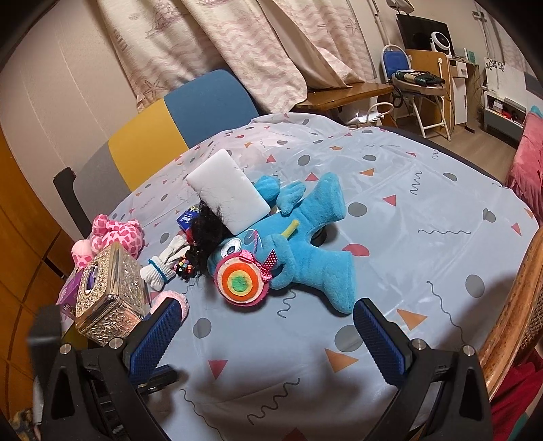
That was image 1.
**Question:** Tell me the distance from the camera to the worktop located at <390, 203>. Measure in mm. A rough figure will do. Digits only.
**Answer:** 281

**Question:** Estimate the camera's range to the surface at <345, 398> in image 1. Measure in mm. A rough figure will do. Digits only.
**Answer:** 137

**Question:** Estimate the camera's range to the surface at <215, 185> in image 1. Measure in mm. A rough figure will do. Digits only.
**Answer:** 224

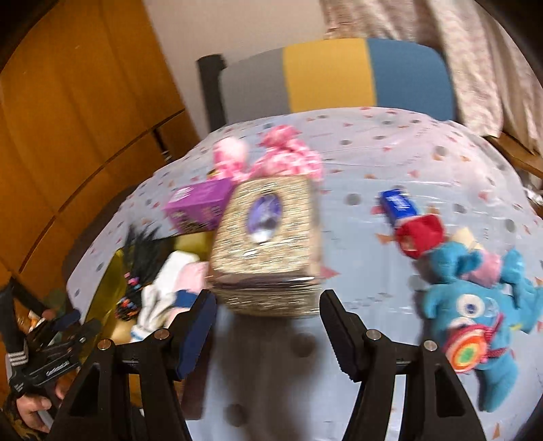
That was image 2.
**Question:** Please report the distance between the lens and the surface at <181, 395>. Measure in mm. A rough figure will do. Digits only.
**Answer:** 196

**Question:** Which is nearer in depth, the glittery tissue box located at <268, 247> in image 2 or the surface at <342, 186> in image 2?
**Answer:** glittery tissue box located at <268, 247> in image 2

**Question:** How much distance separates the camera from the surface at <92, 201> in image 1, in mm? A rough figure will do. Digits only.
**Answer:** 856

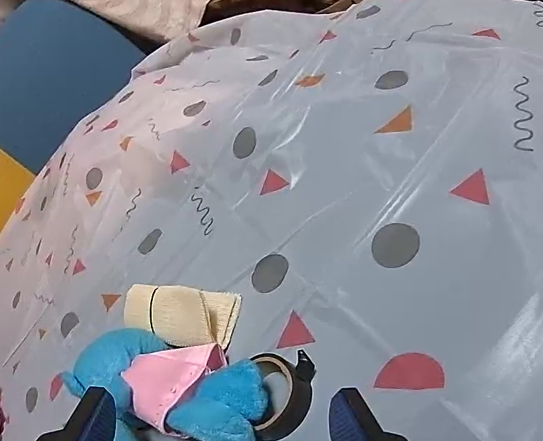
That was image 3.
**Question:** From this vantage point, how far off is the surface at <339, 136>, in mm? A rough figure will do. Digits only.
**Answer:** 328

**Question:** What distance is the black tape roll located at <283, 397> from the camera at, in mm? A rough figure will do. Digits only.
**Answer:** 222

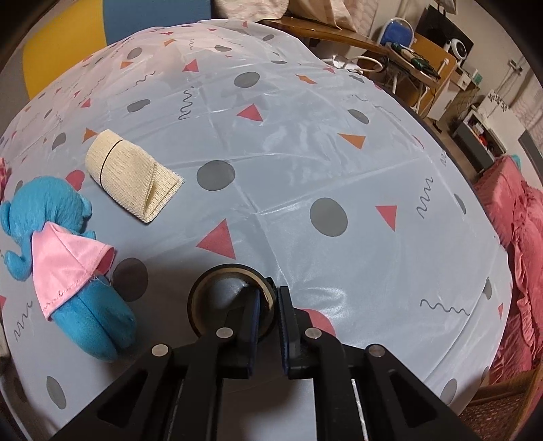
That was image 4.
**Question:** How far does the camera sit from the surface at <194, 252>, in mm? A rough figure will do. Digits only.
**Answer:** 130

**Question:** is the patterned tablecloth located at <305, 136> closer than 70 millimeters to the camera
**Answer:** No.

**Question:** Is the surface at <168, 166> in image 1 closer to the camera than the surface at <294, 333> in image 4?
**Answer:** No.

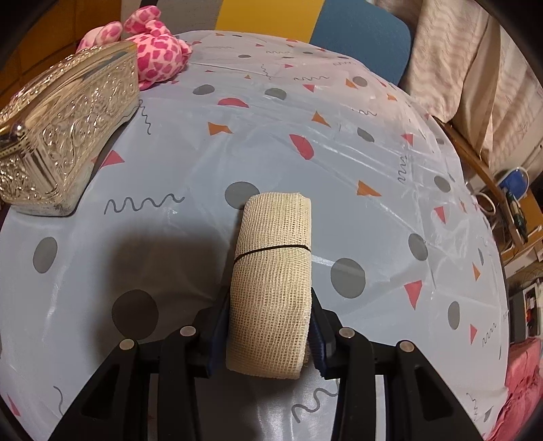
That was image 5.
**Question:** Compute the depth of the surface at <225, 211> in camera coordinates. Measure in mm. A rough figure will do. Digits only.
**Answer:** 145

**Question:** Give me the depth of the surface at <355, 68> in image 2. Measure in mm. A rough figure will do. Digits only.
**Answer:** 576

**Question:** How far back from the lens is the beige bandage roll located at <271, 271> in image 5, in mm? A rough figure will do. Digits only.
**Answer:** 96

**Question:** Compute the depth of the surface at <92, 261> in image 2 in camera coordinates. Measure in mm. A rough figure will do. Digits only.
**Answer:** 492

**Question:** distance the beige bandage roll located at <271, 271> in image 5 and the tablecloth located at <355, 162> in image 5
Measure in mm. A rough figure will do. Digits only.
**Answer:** 177

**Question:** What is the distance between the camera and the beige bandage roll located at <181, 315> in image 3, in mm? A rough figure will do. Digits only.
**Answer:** 272

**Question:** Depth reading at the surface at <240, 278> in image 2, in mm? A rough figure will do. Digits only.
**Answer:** 187

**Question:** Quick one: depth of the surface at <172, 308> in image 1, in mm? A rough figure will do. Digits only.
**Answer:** 98

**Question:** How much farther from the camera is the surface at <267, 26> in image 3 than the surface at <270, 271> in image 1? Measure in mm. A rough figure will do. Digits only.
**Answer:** 351

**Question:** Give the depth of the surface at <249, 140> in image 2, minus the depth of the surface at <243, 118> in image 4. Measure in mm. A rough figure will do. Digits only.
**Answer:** 473

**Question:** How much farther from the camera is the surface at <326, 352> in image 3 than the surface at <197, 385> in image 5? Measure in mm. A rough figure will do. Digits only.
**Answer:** 137

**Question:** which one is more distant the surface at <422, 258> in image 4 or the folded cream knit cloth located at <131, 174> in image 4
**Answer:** surface at <422, 258> in image 4

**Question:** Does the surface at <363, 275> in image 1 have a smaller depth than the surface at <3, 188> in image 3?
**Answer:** Yes.

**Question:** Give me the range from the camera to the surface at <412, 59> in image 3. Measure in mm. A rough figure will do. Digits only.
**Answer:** 333

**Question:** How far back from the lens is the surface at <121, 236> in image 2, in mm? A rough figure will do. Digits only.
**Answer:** 525

